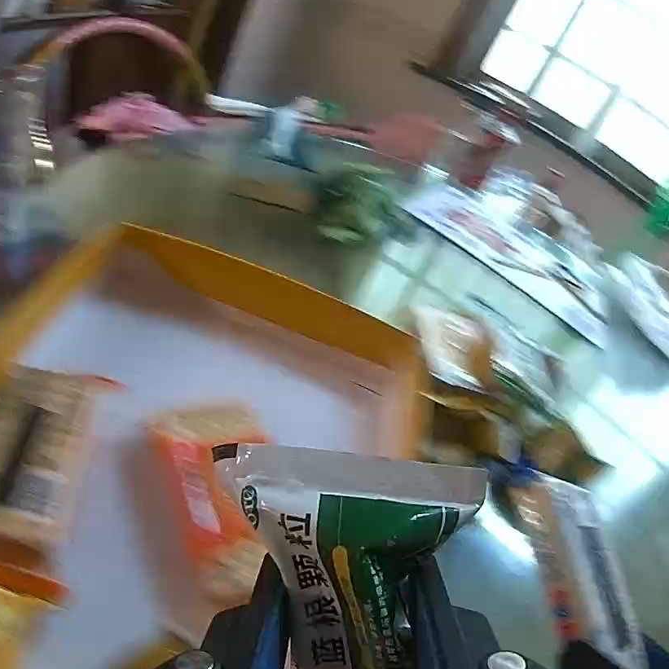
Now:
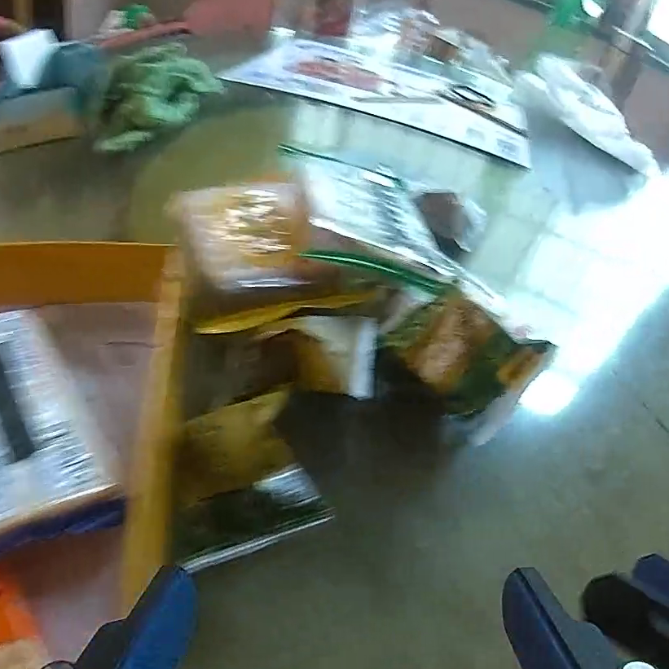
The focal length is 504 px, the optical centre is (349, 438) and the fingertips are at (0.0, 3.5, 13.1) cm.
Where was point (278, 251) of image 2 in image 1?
[472, 365]
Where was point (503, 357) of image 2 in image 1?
[585, 465]
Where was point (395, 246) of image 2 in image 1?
[533, 385]
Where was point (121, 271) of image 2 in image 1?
[369, 337]
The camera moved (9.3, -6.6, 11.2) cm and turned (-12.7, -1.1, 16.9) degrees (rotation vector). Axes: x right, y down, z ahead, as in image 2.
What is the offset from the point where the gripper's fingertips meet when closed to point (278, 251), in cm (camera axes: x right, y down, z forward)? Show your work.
Same point in image 1: (472, 365)
Lens distortion: small
Without the rotation = (472, 365) rotated by (12.7, 1.1, -16.9) degrees = (445, 209)
Parallax in x = 445 - 278 = 167 px
Pixels from centre = 445 - 349 = 96 px
Depth = (focal length * move right - pixels from centre * move ahead) / parallax = (504 * 9.3 - 96 * 11.2) / 167 = (4687.2 - 1075.2) / 167 = 3612 / 167 = 21.6 cm
Right of the camera ~ -3.3 cm
Down from the camera ~ -8.5 cm
From the fingertips = (right, down, depth) - fingertips = (-3.3, -8.5, 21.6) - (0.0, 3.5, 13.1) = (-3.3, -12.0, 8.5) cm
Between the fingers? no
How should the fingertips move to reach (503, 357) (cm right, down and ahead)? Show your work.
Same point in image 1: (585, 465)
Lens distortion: too large to triangulate
Depth ~ 19.8 cm
Right of the camera ~ 6.3 cm
Down from the camera ~ -3.3 cm
From the fingertips = (right, down, depth) - fingertips = (6.3, -3.3, 19.8) - (0.0, 3.5, 13.1) = (6.3, -6.8, 6.7) cm
Between the fingers? no
